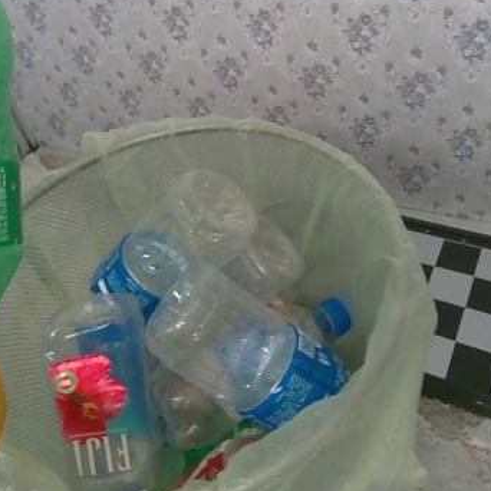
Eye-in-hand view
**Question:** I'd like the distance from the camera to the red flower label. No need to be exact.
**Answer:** 32 centimeters

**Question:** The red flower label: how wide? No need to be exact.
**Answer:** 4 centimeters

